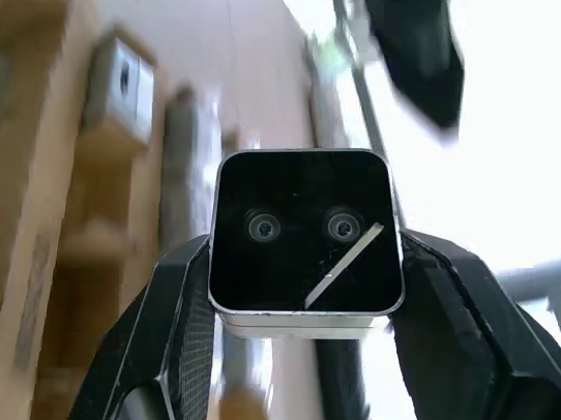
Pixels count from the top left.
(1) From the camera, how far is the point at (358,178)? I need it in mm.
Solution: 99
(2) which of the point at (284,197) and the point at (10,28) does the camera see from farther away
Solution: point at (10,28)
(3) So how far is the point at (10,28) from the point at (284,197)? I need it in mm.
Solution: 133
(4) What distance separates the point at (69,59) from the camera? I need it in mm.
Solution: 156
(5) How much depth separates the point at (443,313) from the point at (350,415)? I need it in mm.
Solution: 255
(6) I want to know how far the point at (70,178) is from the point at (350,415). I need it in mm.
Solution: 282
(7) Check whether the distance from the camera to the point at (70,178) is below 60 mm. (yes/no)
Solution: no
